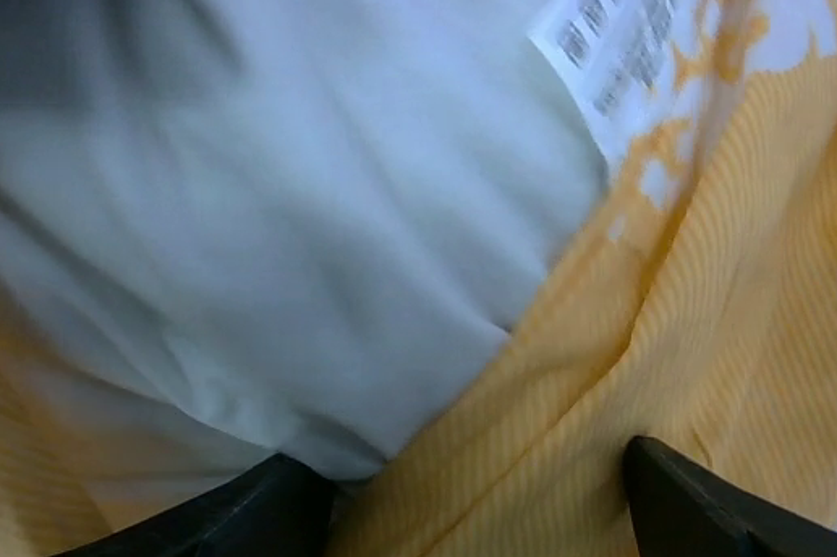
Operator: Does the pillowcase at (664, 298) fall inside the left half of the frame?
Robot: no
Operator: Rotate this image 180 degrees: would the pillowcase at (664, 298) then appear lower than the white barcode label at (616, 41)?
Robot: no
